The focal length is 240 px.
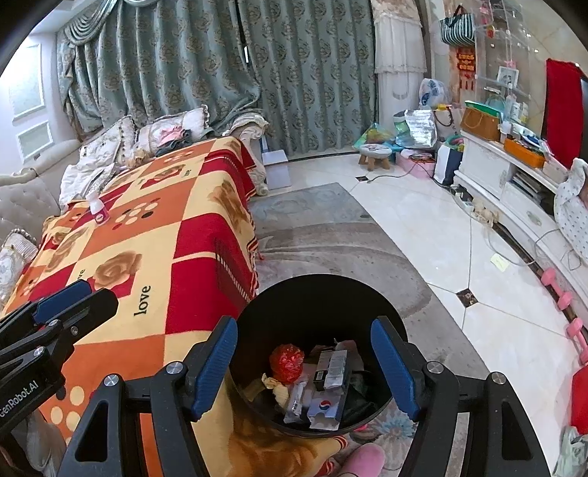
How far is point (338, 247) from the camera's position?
40.86 inches

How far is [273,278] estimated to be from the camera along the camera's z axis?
93.6 centimetres

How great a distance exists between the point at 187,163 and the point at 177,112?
1.186m

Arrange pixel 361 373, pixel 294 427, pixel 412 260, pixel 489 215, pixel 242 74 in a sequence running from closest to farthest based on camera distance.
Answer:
pixel 294 427
pixel 361 373
pixel 412 260
pixel 489 215
pixel 242 74

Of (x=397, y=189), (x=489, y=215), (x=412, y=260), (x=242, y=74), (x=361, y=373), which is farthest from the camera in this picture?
(x=242, y=74)

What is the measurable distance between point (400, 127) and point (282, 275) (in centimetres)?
159.6

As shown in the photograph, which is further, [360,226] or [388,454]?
[360,226]

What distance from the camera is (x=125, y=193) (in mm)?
687

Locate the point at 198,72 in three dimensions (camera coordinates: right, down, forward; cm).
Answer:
(-75.2, -133.5, 141.3)

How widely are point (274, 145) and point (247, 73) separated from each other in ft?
2.364

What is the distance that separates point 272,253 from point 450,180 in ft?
4.431

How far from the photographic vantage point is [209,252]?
1.152ft

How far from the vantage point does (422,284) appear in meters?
0.815

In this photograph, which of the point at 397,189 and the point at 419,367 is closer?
the point at 419,367

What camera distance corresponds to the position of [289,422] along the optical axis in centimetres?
26.2

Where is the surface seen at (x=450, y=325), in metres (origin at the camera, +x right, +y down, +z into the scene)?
(0.549, 0.292, 0.655)

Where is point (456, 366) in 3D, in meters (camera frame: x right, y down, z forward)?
(0.515, 0.393, 0.533)

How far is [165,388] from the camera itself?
58mm

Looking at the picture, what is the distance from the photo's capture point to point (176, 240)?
0.387 metres

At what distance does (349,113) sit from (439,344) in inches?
82.37

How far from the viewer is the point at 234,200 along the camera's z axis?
58.9cm

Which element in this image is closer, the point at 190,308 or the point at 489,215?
the point at 190,308

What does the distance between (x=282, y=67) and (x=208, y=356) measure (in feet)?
7.196
